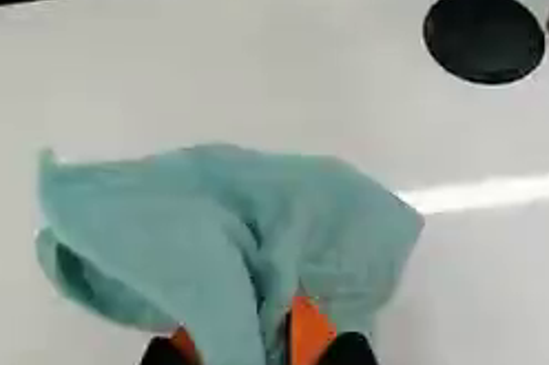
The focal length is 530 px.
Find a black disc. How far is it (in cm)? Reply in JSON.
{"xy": [483, 36], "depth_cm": 40.2}
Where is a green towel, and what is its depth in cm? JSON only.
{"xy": [202, 240], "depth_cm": 14.3}
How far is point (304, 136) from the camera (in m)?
0.374
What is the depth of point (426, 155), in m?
0.368
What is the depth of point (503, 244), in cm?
34.4
